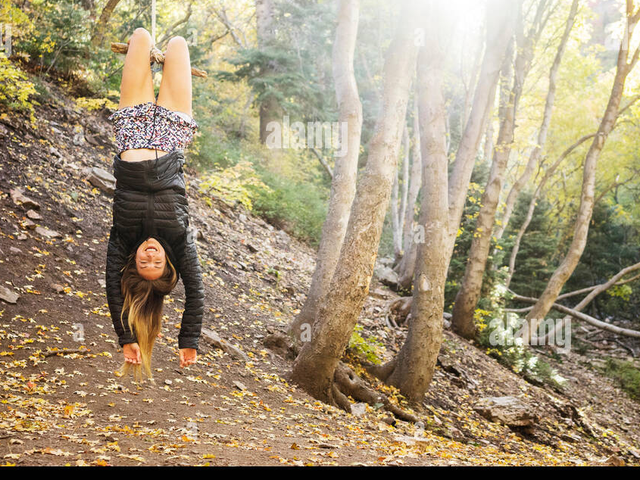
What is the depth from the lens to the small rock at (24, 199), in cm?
800.8
